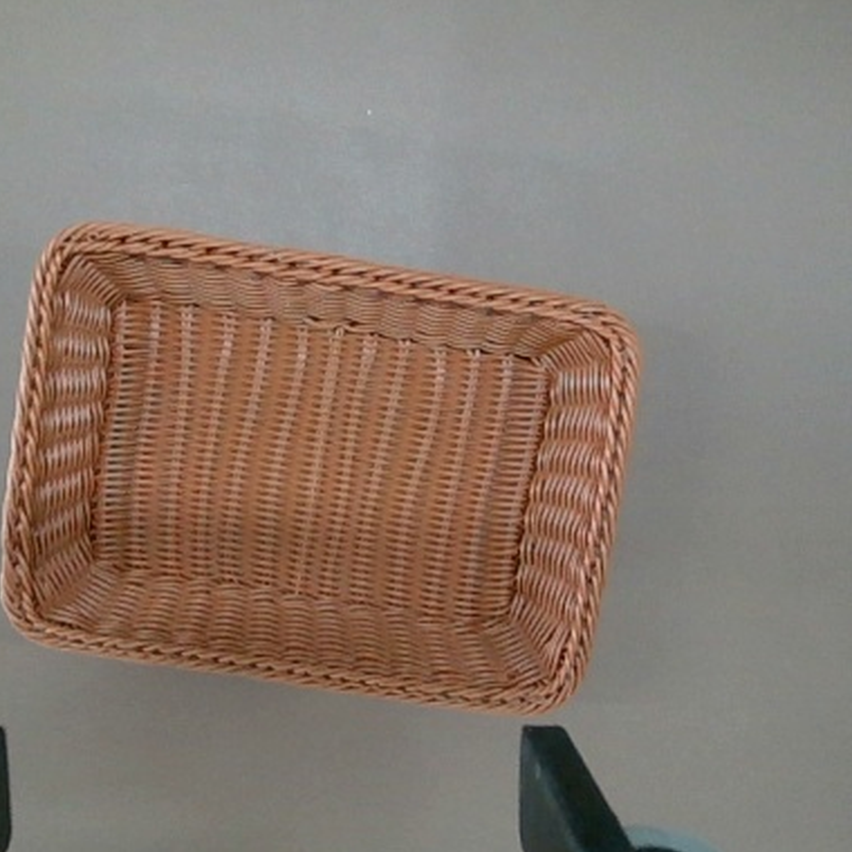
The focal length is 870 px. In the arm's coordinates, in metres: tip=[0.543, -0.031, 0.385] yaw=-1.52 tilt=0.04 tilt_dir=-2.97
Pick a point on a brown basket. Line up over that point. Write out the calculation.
Brown basket: pixel (306, 469)
Going straight down, the gripper lands at: (302, 435)
Gap right in the image ≈ 0.002 m
Gap up in the image ≈ -0.022 m
Image right, in the arm's axes = (cos(yaw), sin(yaw)) = (cos(-1.52), sin(-1.52)) = (0.051, -0.999)
Image up, in the arm's axes = (-sin(yaw), cos(yaw)) = (0.999, 0.051)
Move = gap right · image right + gap up · image up = 0.002 · (0.051, -0.999) + (-0.022) · (0.999, 0.051) = (-0.022, -0.003) m
Target = tip + move = (0.543, -0.031) + (-0.022, -0.003) = (0.521, -0.034) m
Length of the move = √((-0.022)² + (-0.003)²) = 0.022 m
Lined up to begin with (within 0.02 m)? 0.022 ≥ 0.02, so no
